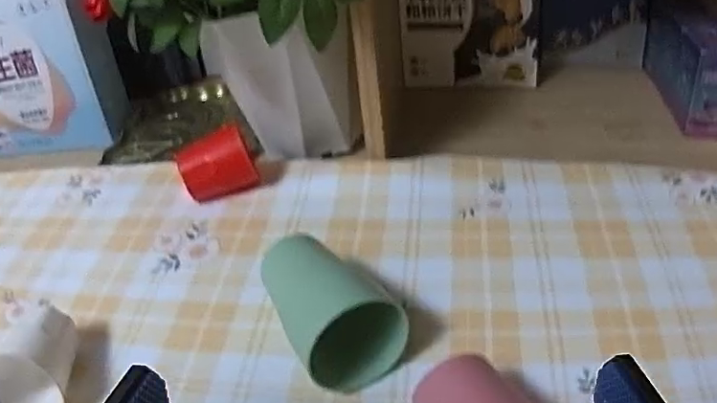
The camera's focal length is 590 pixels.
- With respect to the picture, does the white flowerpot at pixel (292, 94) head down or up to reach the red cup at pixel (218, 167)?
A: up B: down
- B
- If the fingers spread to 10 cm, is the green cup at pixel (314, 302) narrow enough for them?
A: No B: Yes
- B
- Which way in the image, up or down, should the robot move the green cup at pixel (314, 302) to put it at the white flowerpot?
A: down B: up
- B
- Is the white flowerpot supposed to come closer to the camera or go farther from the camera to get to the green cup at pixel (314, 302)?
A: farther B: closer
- B
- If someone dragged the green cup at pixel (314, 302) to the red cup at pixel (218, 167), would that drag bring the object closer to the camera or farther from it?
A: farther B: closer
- A
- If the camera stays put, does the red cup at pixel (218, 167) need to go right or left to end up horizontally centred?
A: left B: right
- B
